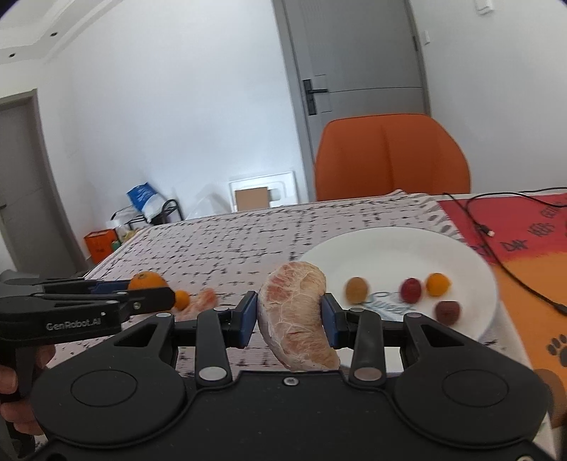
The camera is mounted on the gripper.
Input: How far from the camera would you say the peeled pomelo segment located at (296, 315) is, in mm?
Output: approximately 120 millimeters
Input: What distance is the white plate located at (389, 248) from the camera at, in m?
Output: approximately 0.297 meters
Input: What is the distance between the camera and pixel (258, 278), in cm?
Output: approximately 33.0 centimeters
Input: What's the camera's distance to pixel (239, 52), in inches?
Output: approximately 55.2 inches
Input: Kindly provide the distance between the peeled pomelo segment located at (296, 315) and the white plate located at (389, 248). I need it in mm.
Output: approximately 212 millimeters
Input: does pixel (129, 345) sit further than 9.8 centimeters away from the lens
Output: no
